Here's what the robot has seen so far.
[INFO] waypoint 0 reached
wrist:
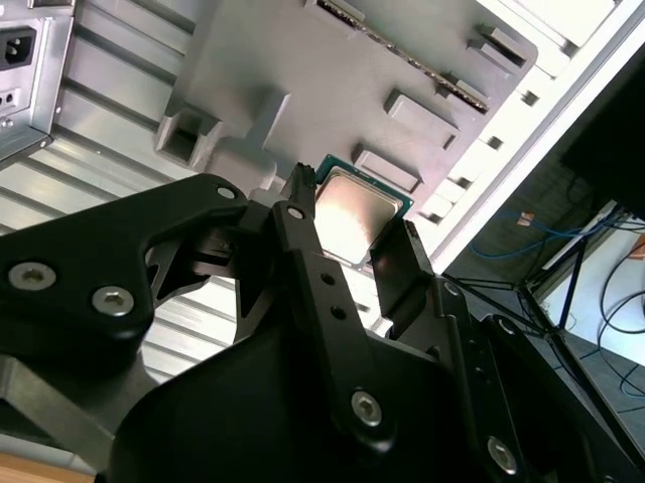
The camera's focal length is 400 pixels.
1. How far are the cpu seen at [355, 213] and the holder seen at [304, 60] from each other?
approx. 17.7 centimetres
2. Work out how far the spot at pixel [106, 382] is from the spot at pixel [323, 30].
approx. 26.7 centimetres
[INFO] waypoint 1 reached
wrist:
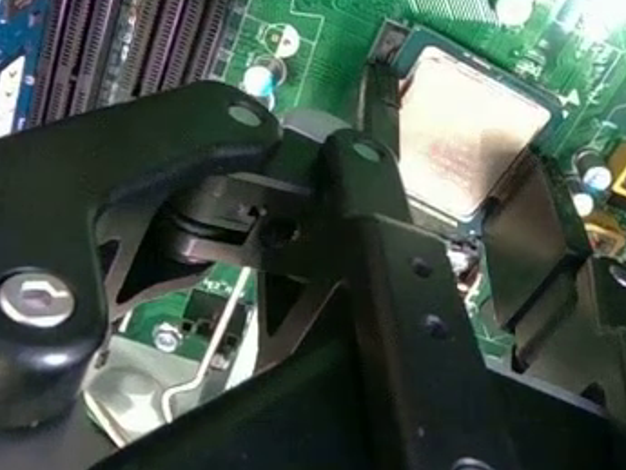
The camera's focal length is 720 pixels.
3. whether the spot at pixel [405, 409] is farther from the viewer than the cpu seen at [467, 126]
no
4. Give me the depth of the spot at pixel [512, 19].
approx. 13.7 centimetres
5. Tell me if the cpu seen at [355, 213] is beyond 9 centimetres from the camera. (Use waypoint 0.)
yes
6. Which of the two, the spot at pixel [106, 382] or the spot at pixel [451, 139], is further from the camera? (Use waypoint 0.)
the spot at pixel [451, 139]
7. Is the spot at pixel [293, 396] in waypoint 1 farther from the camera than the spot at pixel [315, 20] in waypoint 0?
no
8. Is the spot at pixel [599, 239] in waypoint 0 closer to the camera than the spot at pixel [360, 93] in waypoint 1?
no
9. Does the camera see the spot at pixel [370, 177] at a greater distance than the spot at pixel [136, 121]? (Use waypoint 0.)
no
